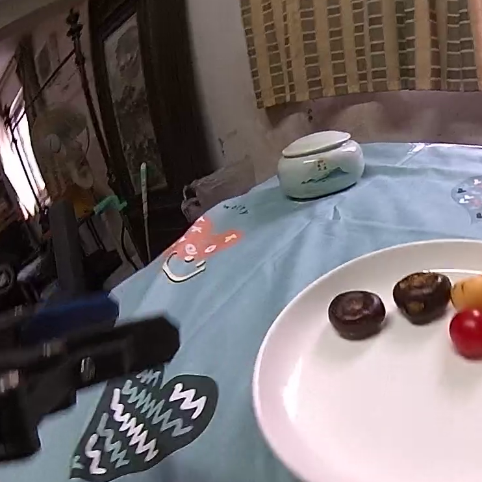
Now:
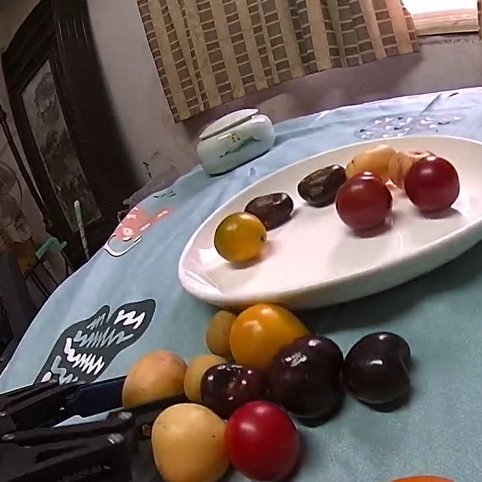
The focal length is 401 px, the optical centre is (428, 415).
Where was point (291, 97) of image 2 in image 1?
[382, 108]
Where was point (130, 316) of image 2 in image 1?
[188, 397]
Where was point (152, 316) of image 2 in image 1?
[214, 408]
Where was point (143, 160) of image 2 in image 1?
[219, 136]
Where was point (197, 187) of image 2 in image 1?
[272, 211]
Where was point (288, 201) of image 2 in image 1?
[379, 307]
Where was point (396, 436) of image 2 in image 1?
out of view
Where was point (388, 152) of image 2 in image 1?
out of view
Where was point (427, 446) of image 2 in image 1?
out of view
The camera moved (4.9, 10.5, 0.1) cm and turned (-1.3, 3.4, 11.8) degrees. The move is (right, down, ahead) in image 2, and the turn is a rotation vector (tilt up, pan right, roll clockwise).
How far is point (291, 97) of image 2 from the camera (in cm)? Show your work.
Match in image 1: (382, 108)
Lens distortion: too large to triangulate
Depth: about 93.6 cm
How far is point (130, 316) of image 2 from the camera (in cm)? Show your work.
Match in image 1: (188, 397)
Lens distortion: too large to triangulate
Depth: about 26.8 cm
